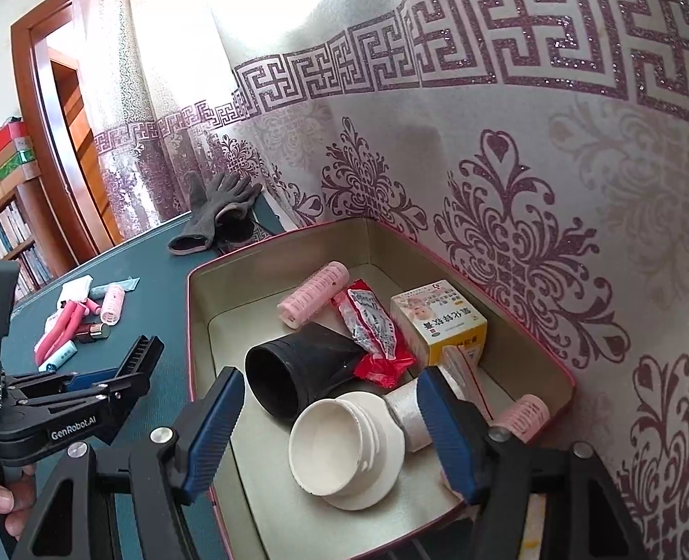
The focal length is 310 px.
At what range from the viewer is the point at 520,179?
0.365 ft

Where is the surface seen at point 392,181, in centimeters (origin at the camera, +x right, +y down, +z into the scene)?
(3.6, -7.3, 22.2)

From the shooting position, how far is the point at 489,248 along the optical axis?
158 mm

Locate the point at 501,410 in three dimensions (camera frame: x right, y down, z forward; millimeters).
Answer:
(102, 83, 172)

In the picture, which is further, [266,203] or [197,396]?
[266,203]

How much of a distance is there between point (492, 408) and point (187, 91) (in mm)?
739

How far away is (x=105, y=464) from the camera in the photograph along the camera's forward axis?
2.16 inches

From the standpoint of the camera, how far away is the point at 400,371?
17.4 centimetres

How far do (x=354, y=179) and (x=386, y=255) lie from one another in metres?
0.078

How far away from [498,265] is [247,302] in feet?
0.742

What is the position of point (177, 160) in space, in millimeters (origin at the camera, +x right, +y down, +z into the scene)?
(-366, -269, 589)

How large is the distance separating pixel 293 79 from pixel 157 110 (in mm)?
524

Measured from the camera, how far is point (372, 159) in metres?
0.232

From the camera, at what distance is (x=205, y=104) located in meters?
0.538

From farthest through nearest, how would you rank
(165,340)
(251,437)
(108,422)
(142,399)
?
1. (165,340)
2. (142,399)
3. (251,437)
4. (108,422)

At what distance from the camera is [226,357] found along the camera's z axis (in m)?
0.242

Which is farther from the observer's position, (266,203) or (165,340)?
(266,203)

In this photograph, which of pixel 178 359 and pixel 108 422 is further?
pixel 178 359

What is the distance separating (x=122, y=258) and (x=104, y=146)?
0.260 metres

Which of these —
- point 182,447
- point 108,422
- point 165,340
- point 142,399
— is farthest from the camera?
point 165,340

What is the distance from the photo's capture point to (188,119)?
0.546 metres

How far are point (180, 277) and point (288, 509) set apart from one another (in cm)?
33.8

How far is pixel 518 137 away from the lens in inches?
3.90
